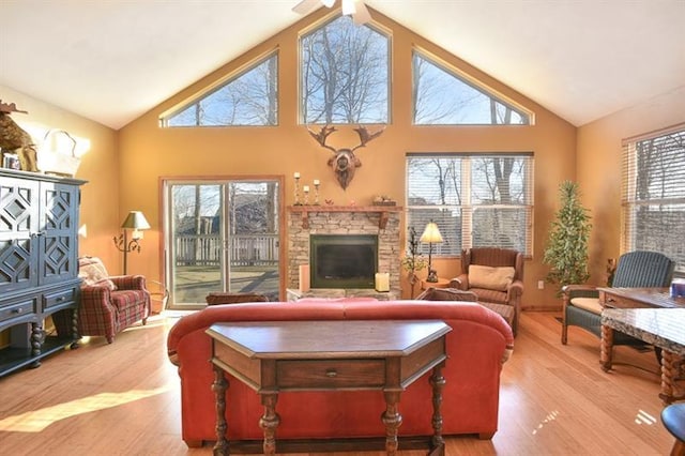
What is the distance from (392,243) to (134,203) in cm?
414

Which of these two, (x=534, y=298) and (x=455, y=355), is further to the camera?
(x=534, y=298)

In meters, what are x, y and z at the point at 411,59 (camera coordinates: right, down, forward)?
(1.09, -2.66, 5.98)

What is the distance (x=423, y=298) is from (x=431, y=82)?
4517mm

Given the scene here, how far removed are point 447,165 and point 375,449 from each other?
4694 millimetres

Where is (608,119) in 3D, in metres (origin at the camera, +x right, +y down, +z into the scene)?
(3.65, -1.49, 5.19)

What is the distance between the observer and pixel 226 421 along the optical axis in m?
2.20

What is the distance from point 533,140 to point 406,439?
5202 mm

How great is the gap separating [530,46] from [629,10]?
1223 millimetres

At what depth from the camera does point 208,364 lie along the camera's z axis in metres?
2.23

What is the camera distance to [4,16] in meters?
3.31

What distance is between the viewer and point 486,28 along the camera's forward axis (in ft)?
15.7

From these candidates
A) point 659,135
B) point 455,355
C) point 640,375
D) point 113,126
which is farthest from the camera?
point 113,126

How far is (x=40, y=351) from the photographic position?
369 centimetres

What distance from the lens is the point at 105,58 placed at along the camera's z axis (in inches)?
174

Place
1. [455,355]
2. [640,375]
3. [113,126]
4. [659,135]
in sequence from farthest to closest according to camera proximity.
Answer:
[113,126]
[659,135]
[640,375]
[455,355]

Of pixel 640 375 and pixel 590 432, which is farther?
pixel 640 375

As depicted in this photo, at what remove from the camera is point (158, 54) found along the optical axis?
4.80 m

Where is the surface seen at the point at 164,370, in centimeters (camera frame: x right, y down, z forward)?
(-167, 134, 356)

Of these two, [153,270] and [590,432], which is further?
[153,270]

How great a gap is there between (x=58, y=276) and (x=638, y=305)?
5543 millimetres

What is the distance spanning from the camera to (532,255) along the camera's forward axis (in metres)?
5.95

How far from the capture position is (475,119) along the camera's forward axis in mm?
6008
